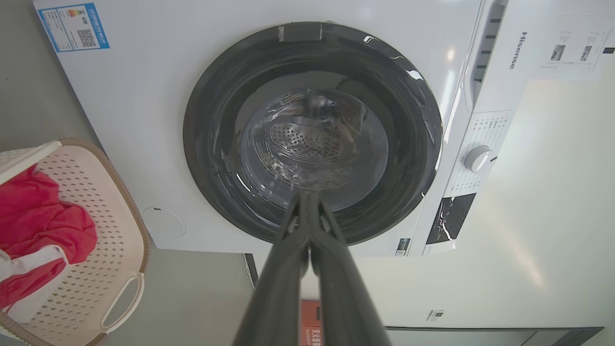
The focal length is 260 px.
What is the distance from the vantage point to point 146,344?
73.2 cm

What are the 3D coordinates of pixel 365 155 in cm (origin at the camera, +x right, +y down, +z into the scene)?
(13.1, -4.0, 58.0)

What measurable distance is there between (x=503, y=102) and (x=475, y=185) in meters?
0.20

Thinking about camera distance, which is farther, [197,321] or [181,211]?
[197,321]

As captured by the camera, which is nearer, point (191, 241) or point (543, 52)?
point (543, 52)

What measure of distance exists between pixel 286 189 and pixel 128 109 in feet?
1.24

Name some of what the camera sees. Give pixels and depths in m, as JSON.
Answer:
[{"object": "grey floor", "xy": [196, 307], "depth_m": 1.019}, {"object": "blue label", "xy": [73, 27], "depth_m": 0.456}, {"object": "white knob", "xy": [478, 159], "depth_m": 0.549}, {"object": "laundry basket", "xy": [107, 217], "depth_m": 0.504}]

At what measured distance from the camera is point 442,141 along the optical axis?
509mm

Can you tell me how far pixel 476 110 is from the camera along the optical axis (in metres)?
0.51

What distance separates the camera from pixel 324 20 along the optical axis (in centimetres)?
42.1

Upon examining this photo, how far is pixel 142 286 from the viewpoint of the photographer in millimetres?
499

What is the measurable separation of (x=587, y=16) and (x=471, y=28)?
262 millimetres

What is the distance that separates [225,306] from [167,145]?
3.445ft

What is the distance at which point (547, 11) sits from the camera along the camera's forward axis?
1.420ft

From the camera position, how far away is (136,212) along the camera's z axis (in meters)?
0.51

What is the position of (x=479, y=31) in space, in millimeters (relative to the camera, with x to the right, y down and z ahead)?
(294, -242, 431)

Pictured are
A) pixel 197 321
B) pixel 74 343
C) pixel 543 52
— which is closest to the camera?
pixel 74 343

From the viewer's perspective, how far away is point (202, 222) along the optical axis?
671 mm
